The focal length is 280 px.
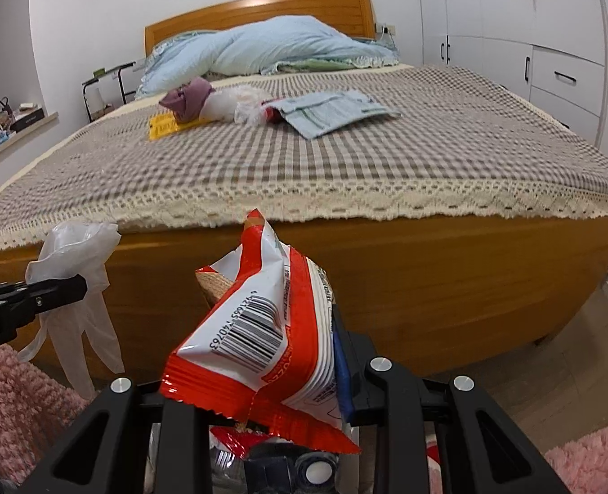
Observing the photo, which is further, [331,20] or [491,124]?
[331,20]

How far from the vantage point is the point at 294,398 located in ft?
0.254

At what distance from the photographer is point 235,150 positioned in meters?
0.267

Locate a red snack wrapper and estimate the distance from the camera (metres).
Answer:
[268,331], 0.079 metres

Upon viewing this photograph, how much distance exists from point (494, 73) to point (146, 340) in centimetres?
172.5

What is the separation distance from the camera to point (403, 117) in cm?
35.0

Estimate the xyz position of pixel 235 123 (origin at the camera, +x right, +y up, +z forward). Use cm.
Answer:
(-10.3, 18.8, 38.3)

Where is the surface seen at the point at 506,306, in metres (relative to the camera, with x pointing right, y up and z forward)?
(0.274, -0.080, 0.295)

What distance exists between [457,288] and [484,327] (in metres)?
0.141

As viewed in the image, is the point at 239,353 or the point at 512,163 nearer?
the point at 239,353

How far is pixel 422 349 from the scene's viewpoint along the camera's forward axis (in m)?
0.346

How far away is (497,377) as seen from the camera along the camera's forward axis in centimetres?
45.4

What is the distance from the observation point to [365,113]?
1.026ft

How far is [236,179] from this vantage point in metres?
0.217

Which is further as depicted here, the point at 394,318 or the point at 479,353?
the point at 479,353

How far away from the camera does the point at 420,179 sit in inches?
8.20

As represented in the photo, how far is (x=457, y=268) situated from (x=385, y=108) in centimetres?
23.8

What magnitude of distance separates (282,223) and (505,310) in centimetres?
33.0
